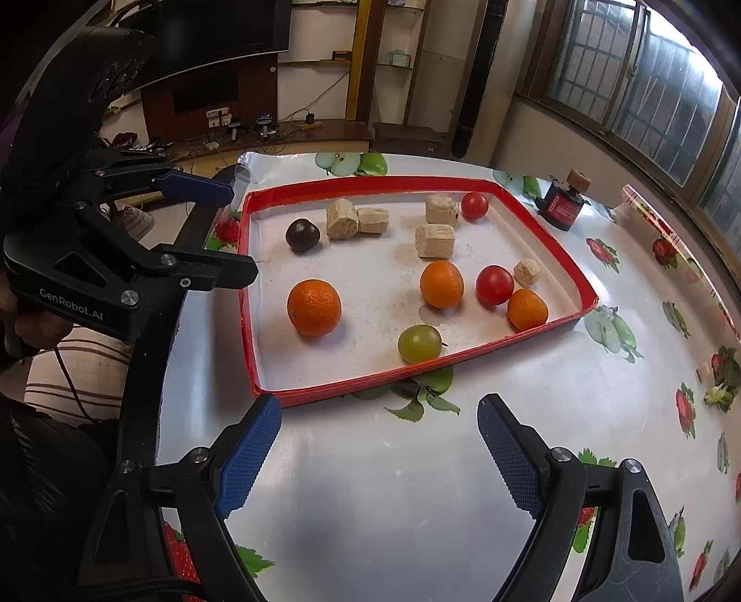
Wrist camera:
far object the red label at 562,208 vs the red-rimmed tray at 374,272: red label
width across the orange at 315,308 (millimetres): 34
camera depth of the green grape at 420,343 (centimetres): 17.2
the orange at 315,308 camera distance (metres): 0.167
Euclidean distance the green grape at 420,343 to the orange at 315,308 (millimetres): 67
